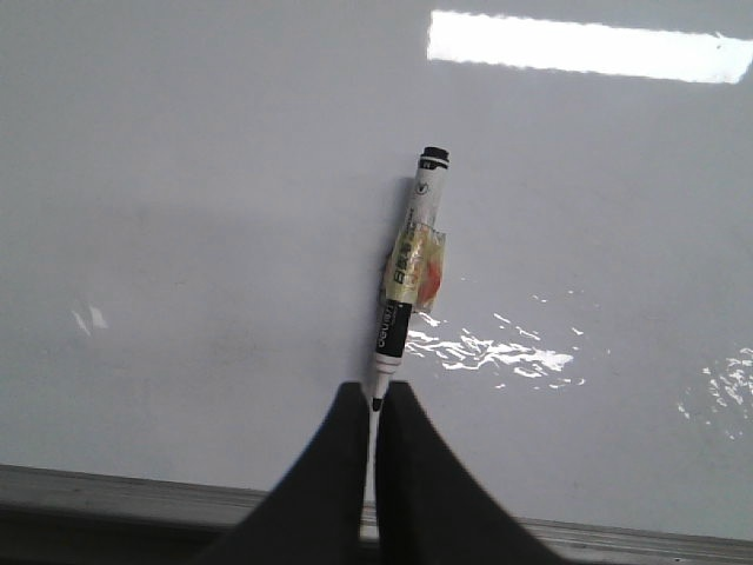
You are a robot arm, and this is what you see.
1. Left or right of the claw is the marker at <406, 259>? Tell me briefly.
Right, that's it.
2. Along the approach vector, what's the offset from the TCP to the marker at <406, 259> in centimeters? No need to be exact. Tell me briefly.
Still 17 cm.
